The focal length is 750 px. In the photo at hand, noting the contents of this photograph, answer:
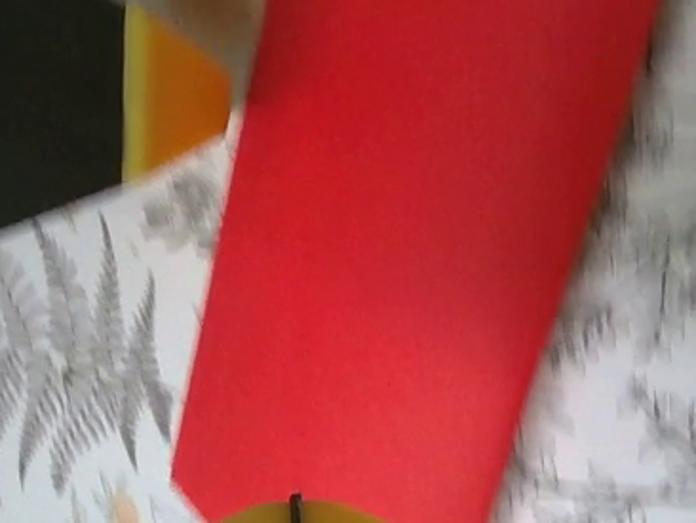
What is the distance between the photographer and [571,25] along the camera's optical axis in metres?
0.140

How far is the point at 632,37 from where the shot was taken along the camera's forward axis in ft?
0.440

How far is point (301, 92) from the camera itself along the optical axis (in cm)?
17.5

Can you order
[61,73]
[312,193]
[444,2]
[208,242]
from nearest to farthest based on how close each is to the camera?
[61,73], [444,2], [312,193], [208,242]

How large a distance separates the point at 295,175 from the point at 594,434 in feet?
0.284

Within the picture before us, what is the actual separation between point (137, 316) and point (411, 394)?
0.320ft

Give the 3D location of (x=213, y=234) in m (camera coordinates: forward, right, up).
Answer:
(0.200, -0.037, 0.007)

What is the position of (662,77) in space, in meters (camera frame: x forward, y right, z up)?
(0.137, 0.056, 0.033)

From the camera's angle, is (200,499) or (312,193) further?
(200,499)

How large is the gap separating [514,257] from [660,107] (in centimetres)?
3.7

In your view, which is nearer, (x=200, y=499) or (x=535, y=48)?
(x=535, y=48)

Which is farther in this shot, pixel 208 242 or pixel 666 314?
pixel 208 242

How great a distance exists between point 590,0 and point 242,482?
0.457 feet

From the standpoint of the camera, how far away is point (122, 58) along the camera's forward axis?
13.7cm

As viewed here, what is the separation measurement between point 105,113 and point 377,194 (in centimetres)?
6.1

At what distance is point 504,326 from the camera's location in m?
0.150

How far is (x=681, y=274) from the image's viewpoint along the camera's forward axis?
13.8cm

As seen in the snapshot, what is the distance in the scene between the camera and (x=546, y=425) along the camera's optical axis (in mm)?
154

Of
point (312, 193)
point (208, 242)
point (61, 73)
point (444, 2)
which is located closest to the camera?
point (61, 73)

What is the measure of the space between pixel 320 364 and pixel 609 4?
97 mm

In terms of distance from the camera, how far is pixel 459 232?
155 mm

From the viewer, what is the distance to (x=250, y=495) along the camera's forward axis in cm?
19.3

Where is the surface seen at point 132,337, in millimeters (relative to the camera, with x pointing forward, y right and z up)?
(222, -66, -23)
